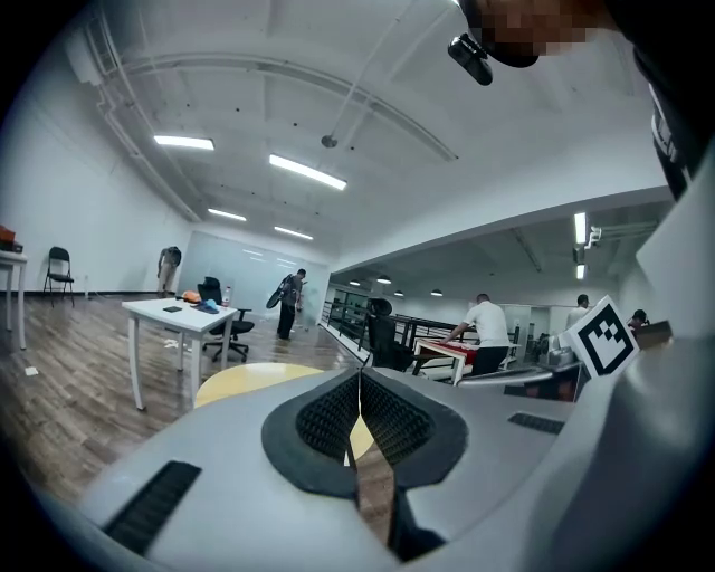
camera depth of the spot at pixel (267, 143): 2.49m
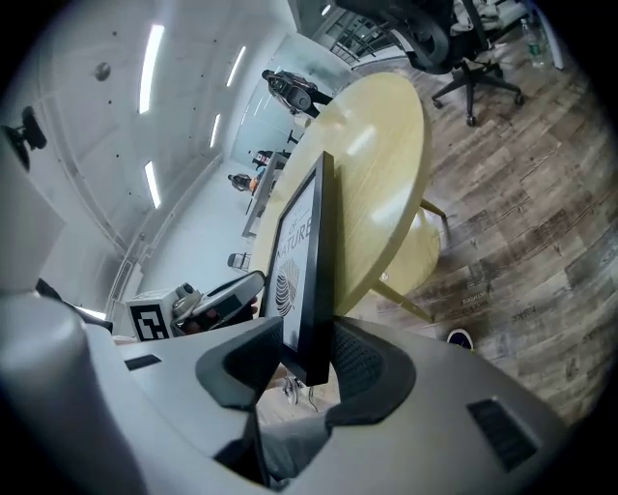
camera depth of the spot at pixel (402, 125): 0.09m
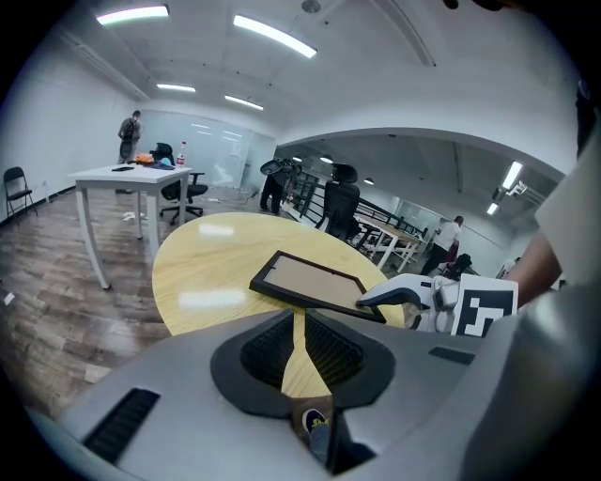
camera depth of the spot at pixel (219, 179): 4.83m
